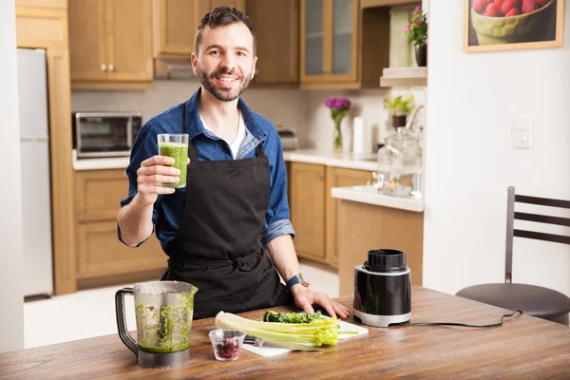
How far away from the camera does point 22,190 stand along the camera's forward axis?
469 centimetres

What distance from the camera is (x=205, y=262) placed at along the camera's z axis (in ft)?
6.18

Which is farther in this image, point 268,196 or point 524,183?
point 524,183

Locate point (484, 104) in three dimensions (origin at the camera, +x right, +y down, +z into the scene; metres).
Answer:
(0.86, -0.37, 3.11)

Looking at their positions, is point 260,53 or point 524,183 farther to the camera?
point 260,53

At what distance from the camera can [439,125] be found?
10.8 ft

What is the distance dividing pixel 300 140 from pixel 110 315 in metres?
2.88

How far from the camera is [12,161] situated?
3025mm

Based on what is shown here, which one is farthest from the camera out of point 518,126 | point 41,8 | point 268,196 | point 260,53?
point 260,53

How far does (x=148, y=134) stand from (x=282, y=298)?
572 mm

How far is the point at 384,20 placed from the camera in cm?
568

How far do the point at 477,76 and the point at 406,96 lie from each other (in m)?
2.48

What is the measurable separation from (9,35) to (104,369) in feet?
6.58

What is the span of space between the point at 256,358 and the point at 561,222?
1.75 metres

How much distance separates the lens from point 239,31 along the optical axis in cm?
188

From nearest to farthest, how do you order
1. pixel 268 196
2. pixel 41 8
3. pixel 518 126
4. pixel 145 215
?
pixel 145 215, pixel 268 196, pixel 518 126, pixel 41 8

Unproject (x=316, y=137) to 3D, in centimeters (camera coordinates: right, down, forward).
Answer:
(30, -49, 667)

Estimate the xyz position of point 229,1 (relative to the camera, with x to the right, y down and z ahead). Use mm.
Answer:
(-452, -1535, 5840)

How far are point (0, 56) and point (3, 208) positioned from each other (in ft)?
2.06

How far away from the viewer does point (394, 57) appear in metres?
5.66

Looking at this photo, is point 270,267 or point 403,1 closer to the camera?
point 270,267

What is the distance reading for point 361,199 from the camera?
361cm

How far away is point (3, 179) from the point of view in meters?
3.00
